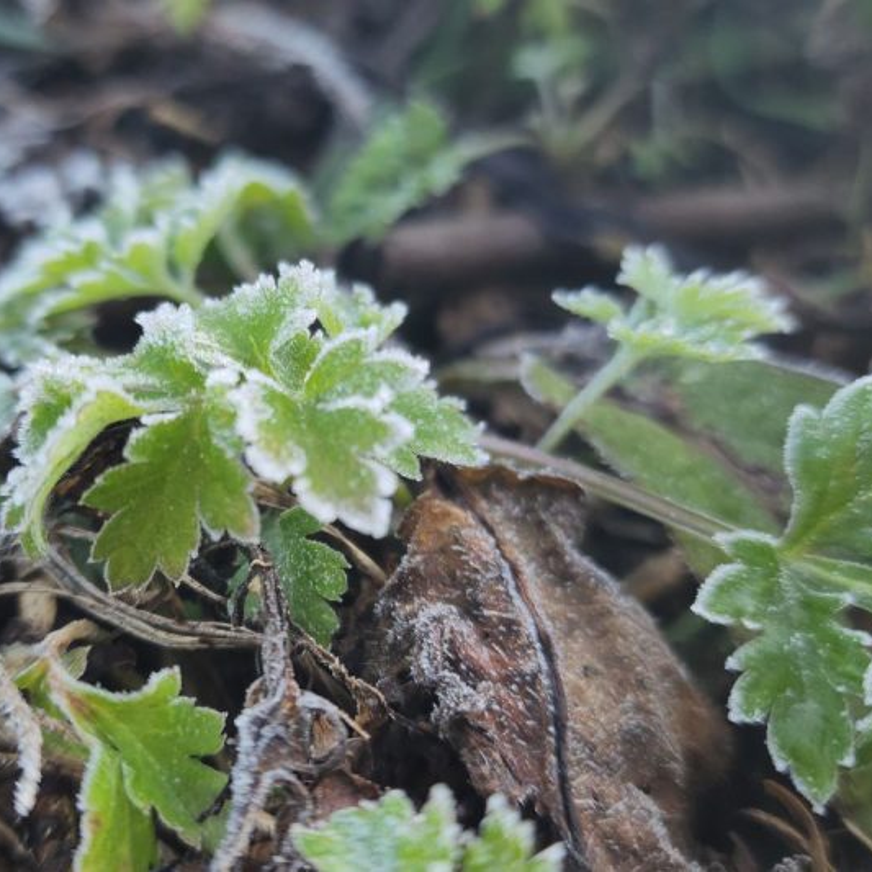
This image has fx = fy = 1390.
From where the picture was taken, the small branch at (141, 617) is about 0.128 m away.
